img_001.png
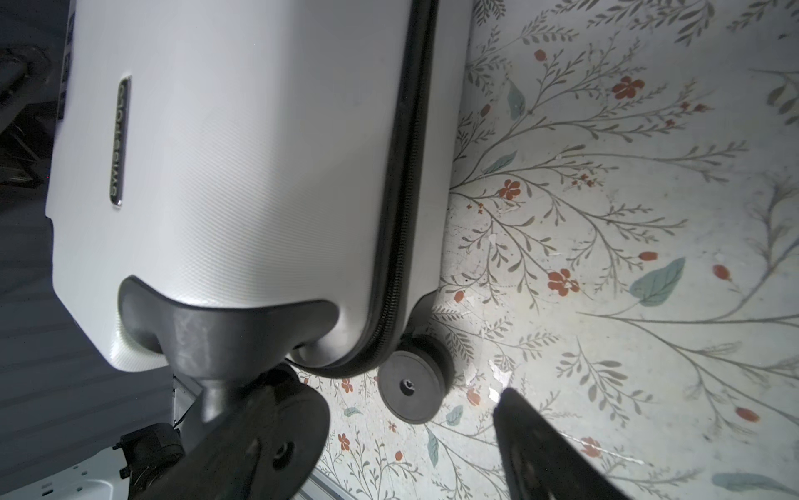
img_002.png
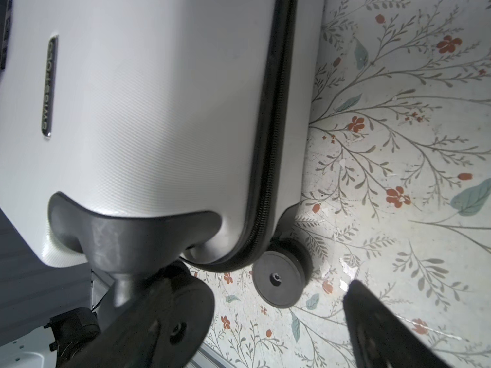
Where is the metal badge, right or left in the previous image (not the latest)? left
